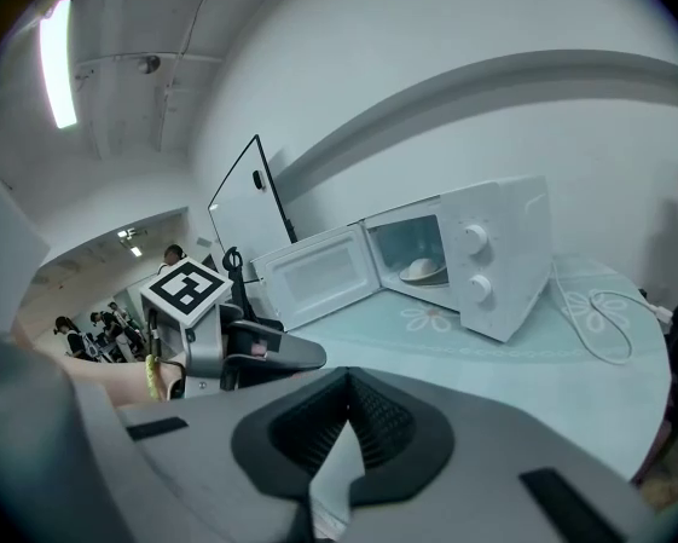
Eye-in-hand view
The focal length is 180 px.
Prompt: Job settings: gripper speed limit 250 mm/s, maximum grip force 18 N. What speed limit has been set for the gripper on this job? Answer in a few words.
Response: 250 mm/s

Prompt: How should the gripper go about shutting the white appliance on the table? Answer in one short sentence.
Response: Push the open door gently around on its hinge until it closes, without shoving the microwave.

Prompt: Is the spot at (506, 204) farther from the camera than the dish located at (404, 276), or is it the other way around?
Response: The dish located at (404, 276) is the more distant one.

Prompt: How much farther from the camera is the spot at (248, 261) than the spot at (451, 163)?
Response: The gap is 31.7 inches.

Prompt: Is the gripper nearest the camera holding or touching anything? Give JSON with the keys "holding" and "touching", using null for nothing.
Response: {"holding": null, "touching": null}

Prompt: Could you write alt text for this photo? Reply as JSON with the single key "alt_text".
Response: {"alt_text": "Wrist-camera view of a white microwave with its door open on a round-edged table with a pale floral cover"}

